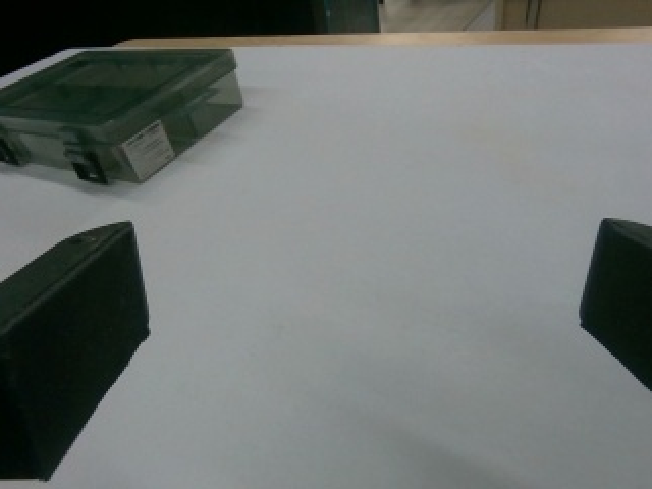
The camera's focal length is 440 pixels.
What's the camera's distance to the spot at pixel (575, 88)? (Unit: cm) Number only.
29.5
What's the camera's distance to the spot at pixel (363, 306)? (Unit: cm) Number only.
18.6
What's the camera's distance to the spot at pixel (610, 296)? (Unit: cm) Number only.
7.5
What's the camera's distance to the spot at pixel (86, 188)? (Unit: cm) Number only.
31.8
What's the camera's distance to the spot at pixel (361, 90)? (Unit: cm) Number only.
36.2
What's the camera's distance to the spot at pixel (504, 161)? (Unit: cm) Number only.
24.6
